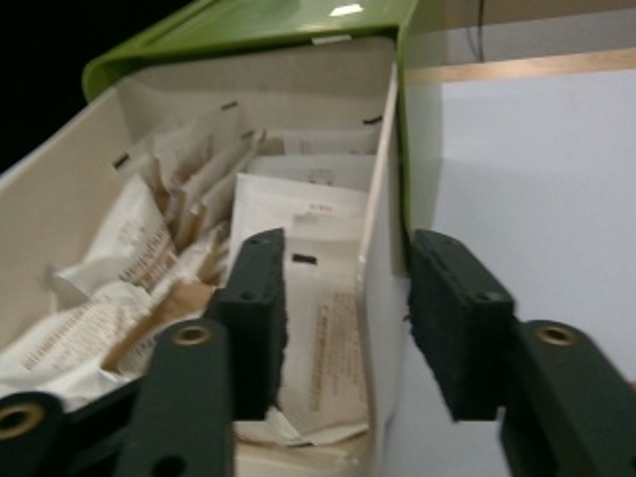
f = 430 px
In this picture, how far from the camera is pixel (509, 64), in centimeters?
43.9

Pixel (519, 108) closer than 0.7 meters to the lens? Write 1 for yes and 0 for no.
1

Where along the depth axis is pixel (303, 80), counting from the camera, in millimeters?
189

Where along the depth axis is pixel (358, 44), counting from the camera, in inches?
6.8

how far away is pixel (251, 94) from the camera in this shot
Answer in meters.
0.199

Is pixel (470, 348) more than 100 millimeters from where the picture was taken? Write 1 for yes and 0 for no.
0

